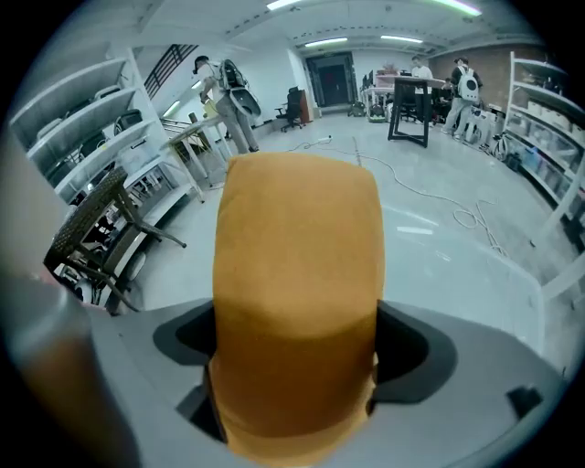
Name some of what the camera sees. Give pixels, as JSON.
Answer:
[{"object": "orange pillow", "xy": [297, 273]}]

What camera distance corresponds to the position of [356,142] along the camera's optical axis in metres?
1.416

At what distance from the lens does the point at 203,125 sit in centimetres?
126.6

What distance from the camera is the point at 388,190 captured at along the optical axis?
28.54 inches

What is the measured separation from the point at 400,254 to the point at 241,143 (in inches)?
82.12

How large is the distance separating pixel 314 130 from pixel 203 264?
2995 millimetres

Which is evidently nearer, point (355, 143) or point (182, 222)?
point (182, 222)

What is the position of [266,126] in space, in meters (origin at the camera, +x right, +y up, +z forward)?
(-0.885, 3.219, 3.454)

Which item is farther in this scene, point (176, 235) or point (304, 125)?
point (304, 125)

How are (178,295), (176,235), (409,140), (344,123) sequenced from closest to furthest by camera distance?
(178,295) < (176,235) < (409,140) < (344,123)

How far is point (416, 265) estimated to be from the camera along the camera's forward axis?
42.0cm

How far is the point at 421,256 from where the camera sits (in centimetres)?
43.3

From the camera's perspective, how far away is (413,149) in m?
1.063

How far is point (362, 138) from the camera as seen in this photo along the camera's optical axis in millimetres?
1498

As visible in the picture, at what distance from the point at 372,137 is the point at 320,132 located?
1.070 metres

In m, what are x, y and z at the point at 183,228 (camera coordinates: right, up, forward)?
(-1.010, 0.049, 1.033)

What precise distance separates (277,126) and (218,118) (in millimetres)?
2888

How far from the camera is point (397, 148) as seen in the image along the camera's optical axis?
1.121 meters
